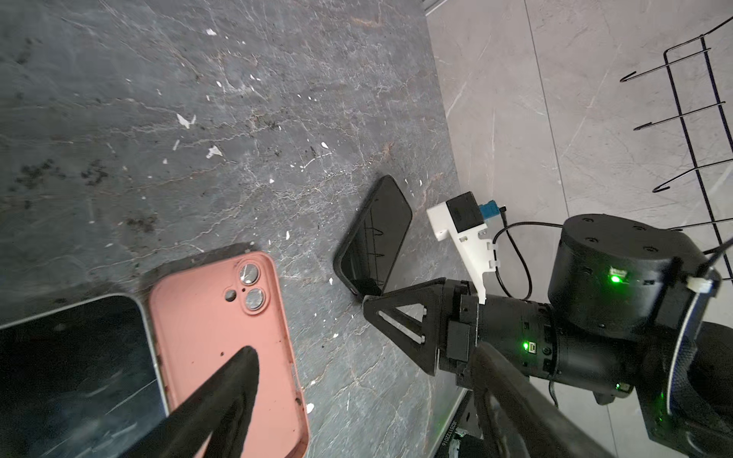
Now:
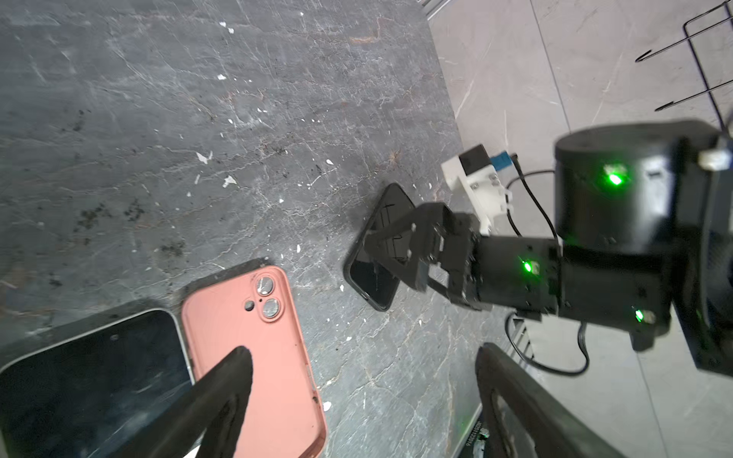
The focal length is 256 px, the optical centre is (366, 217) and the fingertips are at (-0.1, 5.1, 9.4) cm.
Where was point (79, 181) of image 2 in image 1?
[20, 128]
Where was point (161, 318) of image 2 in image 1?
[124, 305]
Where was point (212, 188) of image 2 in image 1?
[193, 158]
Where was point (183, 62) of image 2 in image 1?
[166, 6]
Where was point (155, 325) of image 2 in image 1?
[115, 313]
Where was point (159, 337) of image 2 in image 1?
[120, 328]
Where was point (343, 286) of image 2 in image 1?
[332, 279]
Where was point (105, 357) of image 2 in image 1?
[45, 352]
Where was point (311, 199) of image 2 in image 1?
[303, 183]
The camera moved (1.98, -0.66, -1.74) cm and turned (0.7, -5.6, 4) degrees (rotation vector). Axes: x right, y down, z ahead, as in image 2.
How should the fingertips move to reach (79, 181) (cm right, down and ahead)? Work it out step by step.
In image 1: (20, 128)
Lens distortion: small, but non-square pixels can throw off triangulation
Depth by eye ≈ 15.4 cm
Right of the camera ≈ -17.3 cm
Down from the camera ≈ -2.0 cm
Offset = (right, down, depth) - fingertips = (-17.3, -2.0, 15.4) - (-0.1, 5.1, 9.4) = (-17.2, -7.1, 6.0) cm
Is that point where the fingertips would close? no
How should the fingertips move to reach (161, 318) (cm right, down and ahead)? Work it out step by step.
In image 1: (124, 305)
Lens distortion: small, but non-square pixels can throw off triangulation
Depth by eye ≈ 15.9 cm
Right of the camera ≈ -12.7 cm
Down from the camera ≈ 5.9 cm
Offset = (right, down, depth) - fingertips = (-12.7, 5.9, 15.9) - (-0.1, 5.1, 9.4) = (-12.6, 0.8, 6.5) cm
Is that point where the fingertips would close? no
